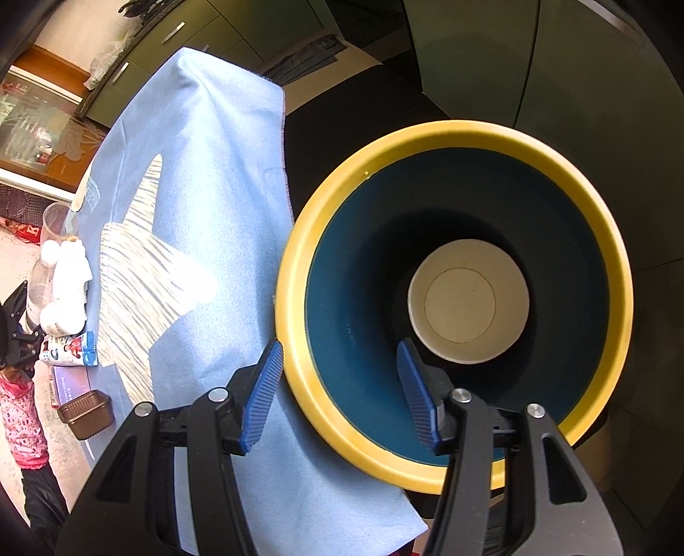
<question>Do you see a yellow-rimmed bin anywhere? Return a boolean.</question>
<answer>true</answer>
